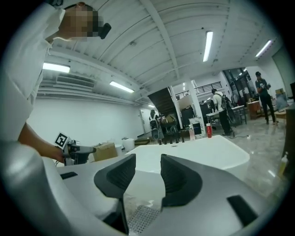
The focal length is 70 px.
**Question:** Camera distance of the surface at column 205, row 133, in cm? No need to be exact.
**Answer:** Maybe 228 centimeters.

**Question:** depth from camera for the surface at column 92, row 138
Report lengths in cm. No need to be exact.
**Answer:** About 223 centimeters from the camera.

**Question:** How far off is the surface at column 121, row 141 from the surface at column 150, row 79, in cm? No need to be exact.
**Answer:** Somewhere around 326 centimeters.

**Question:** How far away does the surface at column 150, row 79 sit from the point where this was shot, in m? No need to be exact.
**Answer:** Close to 2.60 meters.

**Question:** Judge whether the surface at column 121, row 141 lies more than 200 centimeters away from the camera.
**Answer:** Yes

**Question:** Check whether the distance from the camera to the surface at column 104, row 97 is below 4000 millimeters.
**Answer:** Yes

